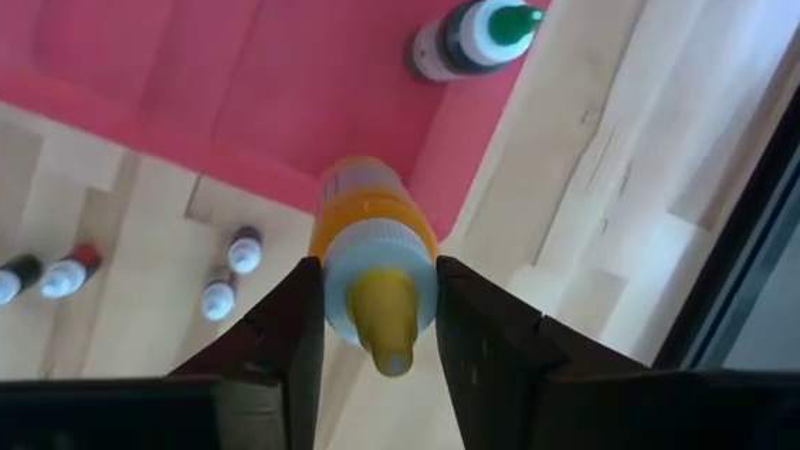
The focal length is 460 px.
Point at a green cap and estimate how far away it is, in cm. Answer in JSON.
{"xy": [514, 22], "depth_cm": 18.0}
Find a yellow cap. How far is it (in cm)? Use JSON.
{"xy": [382, 291], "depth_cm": 9.1}
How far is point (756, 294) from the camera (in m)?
0.323
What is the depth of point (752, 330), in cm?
32.7
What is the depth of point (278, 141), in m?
0.281
